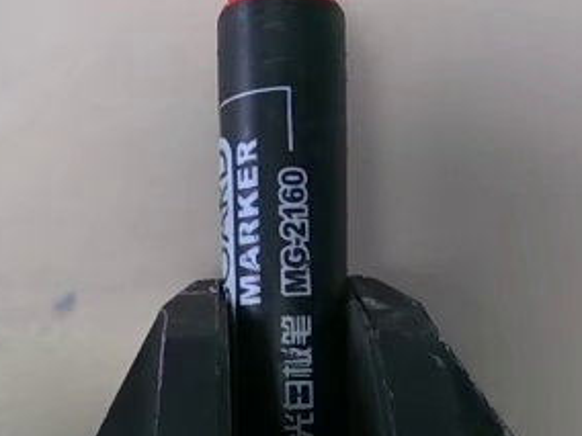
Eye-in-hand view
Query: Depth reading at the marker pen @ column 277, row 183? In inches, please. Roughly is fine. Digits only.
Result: 4
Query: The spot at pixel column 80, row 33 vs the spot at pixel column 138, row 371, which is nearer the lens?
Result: spot at pixel column 138, row 371
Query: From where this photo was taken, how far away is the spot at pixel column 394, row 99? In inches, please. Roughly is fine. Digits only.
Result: 5
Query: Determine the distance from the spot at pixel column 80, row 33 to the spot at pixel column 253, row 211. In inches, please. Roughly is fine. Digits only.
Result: 2
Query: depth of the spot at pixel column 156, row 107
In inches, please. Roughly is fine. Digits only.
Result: 5
